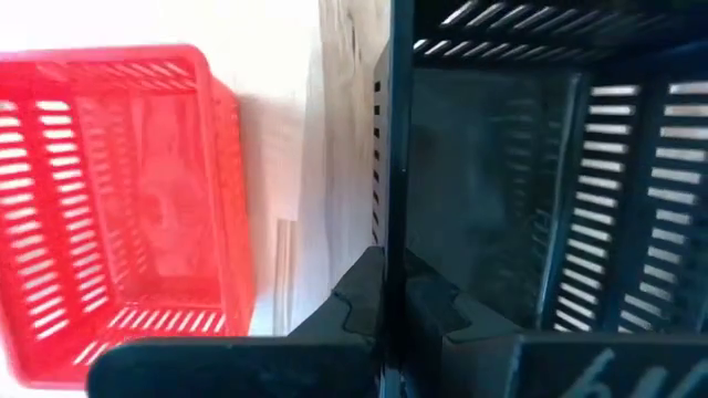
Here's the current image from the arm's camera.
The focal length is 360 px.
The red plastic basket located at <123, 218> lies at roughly 21.0 cm from the camera.
